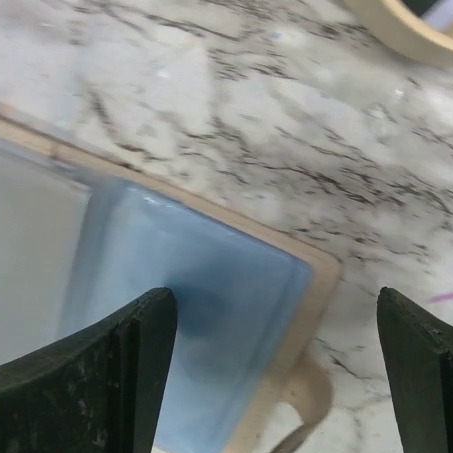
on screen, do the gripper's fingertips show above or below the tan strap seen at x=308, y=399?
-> above
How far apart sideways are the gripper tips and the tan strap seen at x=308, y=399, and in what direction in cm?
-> 1.2cm right
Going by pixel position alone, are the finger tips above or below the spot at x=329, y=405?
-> above
